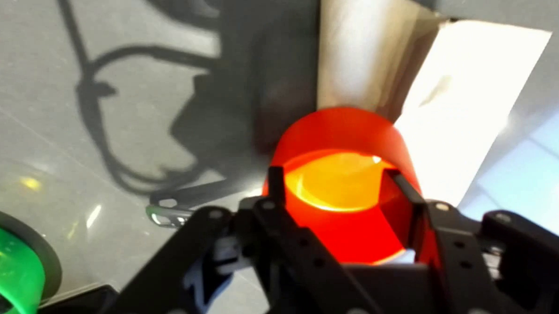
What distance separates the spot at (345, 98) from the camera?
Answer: 18.8 centimeters
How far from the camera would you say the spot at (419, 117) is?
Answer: 19.5 centimeters
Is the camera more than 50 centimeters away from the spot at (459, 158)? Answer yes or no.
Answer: no
